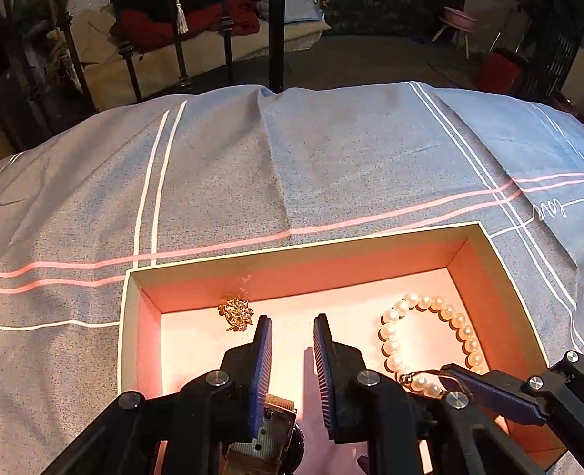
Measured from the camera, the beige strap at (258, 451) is 7.6cm away.
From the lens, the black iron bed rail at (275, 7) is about 52.2cm away.
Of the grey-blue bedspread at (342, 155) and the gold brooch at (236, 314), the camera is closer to the gold brooch.
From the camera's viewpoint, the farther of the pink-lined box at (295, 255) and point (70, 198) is point (70, 198).
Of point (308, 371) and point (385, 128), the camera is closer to point (308, 371).
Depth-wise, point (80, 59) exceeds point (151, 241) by 58.5cm.
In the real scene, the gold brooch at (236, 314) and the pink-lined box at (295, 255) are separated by 5.1cm, point to point.
